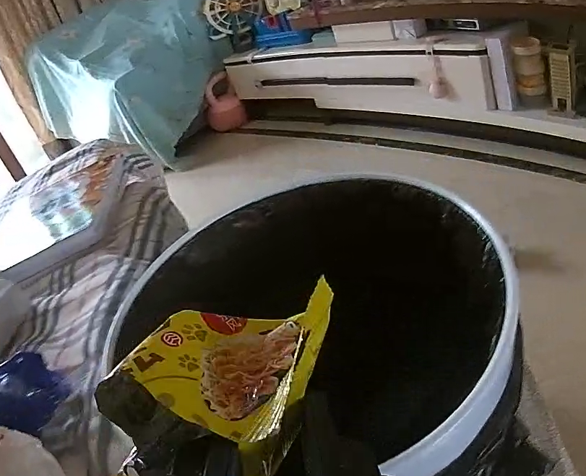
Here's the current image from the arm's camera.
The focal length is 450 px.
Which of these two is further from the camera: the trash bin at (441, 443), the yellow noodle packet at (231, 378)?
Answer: trash bin
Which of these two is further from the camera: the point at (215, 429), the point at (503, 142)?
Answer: point at (503, 142)
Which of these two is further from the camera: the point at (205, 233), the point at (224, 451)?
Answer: point at (205, 233)
